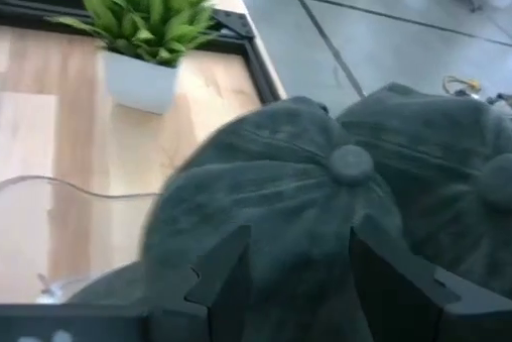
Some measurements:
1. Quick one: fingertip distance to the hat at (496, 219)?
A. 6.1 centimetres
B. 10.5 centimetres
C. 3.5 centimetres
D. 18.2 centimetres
A.
